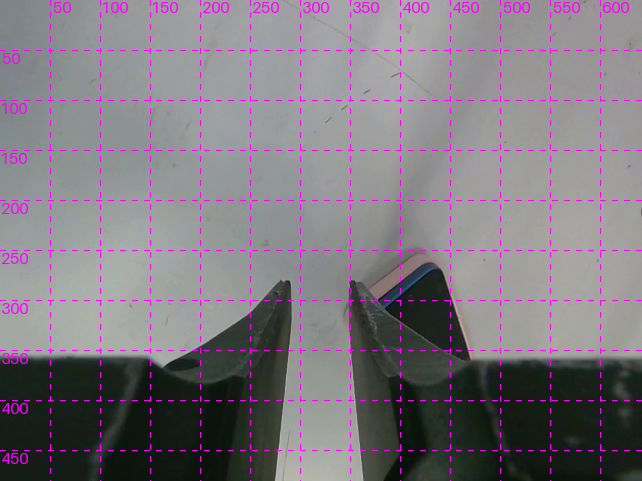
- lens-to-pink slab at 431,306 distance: 26.5 cm
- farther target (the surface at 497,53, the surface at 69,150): The surface at 497,53
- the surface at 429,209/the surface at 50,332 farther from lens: The surface at 429,209
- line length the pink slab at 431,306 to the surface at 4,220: 23.4 cm
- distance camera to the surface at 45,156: 15.2 cm
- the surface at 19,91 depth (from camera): 14.2 cm
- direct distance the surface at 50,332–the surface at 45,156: 7.9 cm
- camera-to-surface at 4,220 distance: 15.3 cm
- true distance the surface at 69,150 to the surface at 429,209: 19.9 cm
